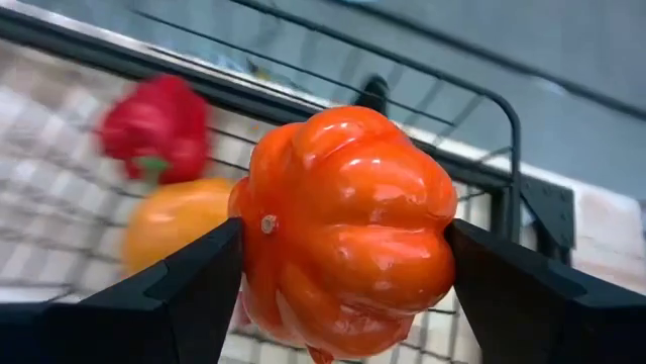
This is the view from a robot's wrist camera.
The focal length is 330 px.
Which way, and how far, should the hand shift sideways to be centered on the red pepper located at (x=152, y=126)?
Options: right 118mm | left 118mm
left 118mm
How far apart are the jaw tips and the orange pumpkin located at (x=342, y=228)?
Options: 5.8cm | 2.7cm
2.7cm
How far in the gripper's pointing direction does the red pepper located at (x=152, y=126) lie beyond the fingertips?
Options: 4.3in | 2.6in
4.3in
